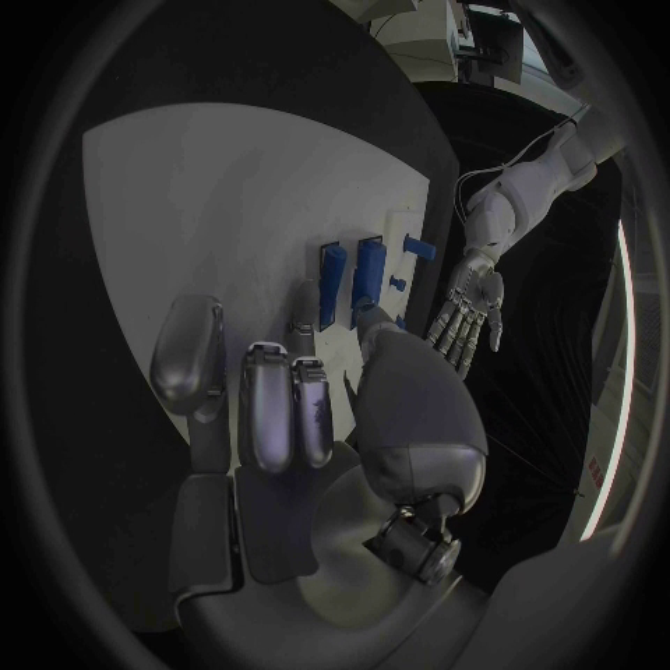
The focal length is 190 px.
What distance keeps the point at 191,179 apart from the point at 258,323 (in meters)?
0.085

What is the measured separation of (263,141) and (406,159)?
0.718 ft

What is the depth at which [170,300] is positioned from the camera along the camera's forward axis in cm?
7.8

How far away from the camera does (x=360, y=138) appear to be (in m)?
0.137

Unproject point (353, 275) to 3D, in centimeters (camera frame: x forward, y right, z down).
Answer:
(19.0, 2.5, -4.9)

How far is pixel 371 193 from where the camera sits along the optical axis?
173mm

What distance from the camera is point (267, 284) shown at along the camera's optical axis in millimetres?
123

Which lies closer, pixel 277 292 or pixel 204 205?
pixel 204 205

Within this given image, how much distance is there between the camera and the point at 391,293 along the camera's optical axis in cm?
29.3

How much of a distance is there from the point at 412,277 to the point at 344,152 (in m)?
0.278

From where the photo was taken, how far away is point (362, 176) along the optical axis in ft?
0.506

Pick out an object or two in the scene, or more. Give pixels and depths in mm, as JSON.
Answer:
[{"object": "blue blocks", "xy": [367, 274], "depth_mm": 175}]

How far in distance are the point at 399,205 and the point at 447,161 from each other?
327mm

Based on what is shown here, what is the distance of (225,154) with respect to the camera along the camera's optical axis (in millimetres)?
72

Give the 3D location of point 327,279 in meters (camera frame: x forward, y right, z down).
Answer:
(0.151, -0.002, -0.036)

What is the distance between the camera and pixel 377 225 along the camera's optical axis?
198 mm

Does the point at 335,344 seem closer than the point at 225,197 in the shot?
No

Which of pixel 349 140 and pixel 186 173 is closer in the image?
pixel 186 173
